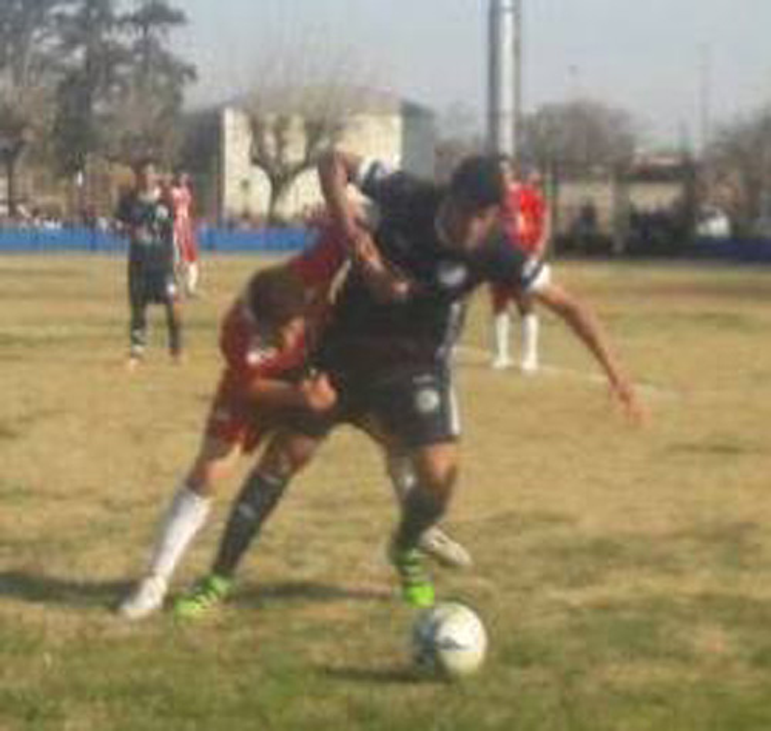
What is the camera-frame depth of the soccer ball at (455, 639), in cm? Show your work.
Opposite edges: (450, 601), (450, 678)
Actual span parallel to the image plane ≈ 26.6 cm
Apparent span = 678 - 601 = 77 px
Focal length ≈ 2200 px
Depth = focal length * actual span / apparent span = 2200 * 26.6 / 77 = 760.0 cm
